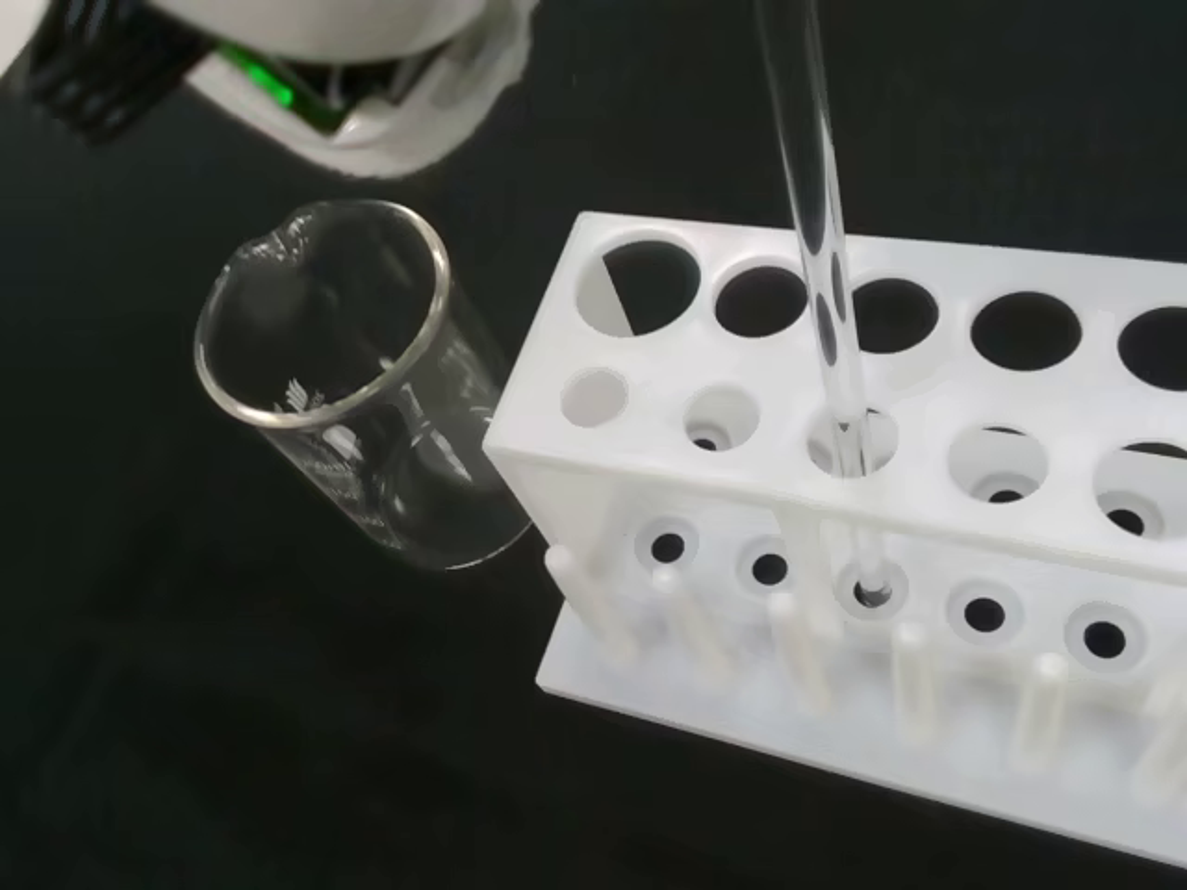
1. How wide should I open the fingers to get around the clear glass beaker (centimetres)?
6.2cm
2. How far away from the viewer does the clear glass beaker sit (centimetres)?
31.9cm
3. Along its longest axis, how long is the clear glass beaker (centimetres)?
11.0cm
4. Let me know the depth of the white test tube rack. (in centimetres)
29.5cm
